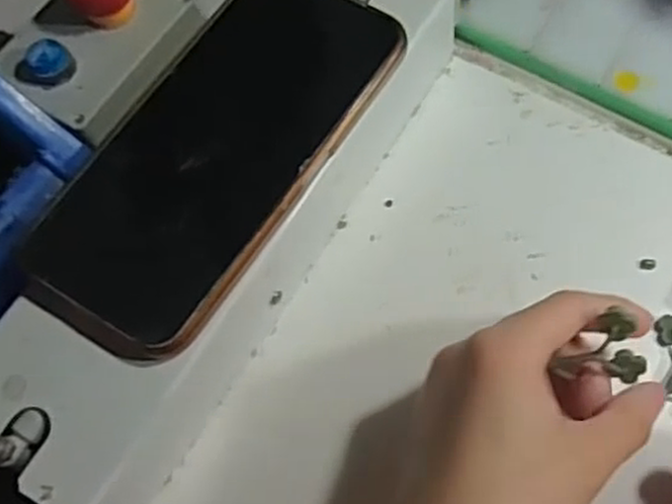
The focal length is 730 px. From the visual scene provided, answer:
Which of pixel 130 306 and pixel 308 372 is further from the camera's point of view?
pixel 308 372

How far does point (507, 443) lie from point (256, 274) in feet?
0.375

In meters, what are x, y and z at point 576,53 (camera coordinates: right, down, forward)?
(0.116, -0.095, 0.341)

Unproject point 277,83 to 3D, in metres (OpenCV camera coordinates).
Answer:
(-0.021, -0.066, 0.298)

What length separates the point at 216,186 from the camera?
27.9cm

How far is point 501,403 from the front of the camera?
0.219 metres

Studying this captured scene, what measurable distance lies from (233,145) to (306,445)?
12.1 centimetres

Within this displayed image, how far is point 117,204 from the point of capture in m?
0.284

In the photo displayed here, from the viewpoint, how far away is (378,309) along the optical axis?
31.2cm

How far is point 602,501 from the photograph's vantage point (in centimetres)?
26.4

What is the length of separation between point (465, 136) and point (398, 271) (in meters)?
0.074

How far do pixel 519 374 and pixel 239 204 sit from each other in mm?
119

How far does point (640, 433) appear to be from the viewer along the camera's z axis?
0.756 feet

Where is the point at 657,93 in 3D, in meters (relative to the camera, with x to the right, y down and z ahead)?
(0.150, -0.074, 0.325)

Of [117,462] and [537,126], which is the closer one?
[117,462]

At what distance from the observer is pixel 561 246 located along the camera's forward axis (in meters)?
0.311

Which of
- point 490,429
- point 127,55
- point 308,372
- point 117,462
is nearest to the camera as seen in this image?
point 490,429

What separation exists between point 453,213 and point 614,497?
13.7 centimetres

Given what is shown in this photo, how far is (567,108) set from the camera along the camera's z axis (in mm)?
337

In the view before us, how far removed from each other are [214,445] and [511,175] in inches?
6.79

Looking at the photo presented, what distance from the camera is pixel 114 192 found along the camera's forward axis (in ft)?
0.940

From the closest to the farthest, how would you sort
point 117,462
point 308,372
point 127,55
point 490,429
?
point 490,429 → point 117,462 → point 308,372 → point 127,55
